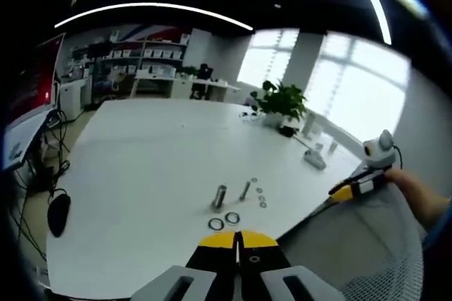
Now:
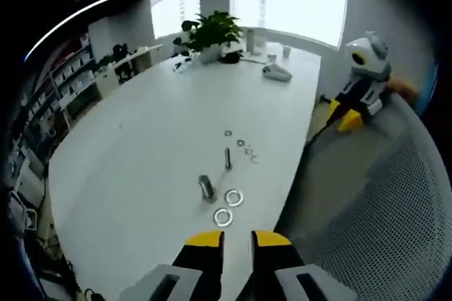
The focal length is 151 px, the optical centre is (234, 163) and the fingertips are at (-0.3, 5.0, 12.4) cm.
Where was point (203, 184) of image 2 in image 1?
[221, 190]
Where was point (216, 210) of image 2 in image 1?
[214, 218]
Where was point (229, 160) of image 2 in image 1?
[245, 193]
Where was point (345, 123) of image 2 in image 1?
[336, 193]
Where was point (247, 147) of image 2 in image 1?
[262, 195]
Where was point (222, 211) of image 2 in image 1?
[218, 221]
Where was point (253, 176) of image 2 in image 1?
[256, 215]
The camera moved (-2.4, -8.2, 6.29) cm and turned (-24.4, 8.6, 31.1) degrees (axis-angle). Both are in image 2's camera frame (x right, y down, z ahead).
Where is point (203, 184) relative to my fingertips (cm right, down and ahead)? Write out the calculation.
Same point in image 1: (221, 190)
Lens distortion: small
With the camera's turn undone = (221, 190) rotated by (24.4, -8.6, -31.1) degrees = (197, 137)
Parallax in y = 137 − 184 = -47 px
Pixels from centre = 137 − 163 = -26 px
Depth = (focal length × move down − pixels from centre × move ahead) / parallax = (151 × (-8.2) − (-26) × 6.29) / (-47) = (-1238.2 − (-163.54)) / (-47) = -1074.66 / (-47) = 22.9 cm
Right of the camera = (x − centre x) × depth / focal length = (203 − 234) × 22.9 / 151 = -4.7 cm
Down from the camera = (y − centre y) × depth / focal length = (184 − 163) × 22.9 / 151 = 3.2 cm
Offset = (right, down, depth) − fingertips = (-4.7, 3.2, 22.9) − (-0.3, 5.0, 12.4) = (-4.4, -1.8, 10.5) cm
Between the fingers? no
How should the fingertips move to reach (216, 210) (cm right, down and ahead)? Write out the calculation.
Same point in image 1: (214, 218)
Lens distortion: small
With the camera's turn undone = (214, 218) rotated by (24.4, -8.6, -31.1) degrees = (207, 163)
Parallax in y = 163 − 210 = -47 px
Pixels from centre = 163 − 163 = 0 px
Depth = (focal length × move down − pixels from centre × move ahead) / parallax = (151 × (-8.2) − 0 × 6.29) / (-47) = (-1238.2 − 0) / (-47) = -1238.2 / (-47) = 26.3 cm
Right of the camera ≈ -3.4 cm
Down from the camera ≈ 8.6 cm
Offset = (right, down, depth) − fingertips = (-3.4, 8.6, 26.3) − (-0.3, 5.0, 12.4) = (-3.1, 3.6, 13.9) cm
Between the fingers? no
